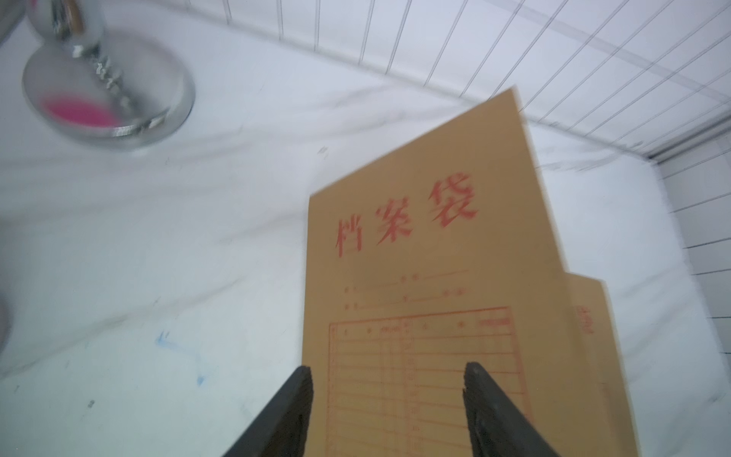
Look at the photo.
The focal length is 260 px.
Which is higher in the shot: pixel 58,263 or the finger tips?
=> pixel 58,263
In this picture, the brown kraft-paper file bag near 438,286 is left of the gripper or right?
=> right
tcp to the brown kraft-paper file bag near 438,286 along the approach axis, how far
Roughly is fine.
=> 9 cm
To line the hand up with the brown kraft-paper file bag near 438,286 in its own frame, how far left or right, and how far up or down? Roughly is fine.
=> right: 4 cm, down: 3 cm
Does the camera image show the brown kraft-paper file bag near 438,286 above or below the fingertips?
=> above
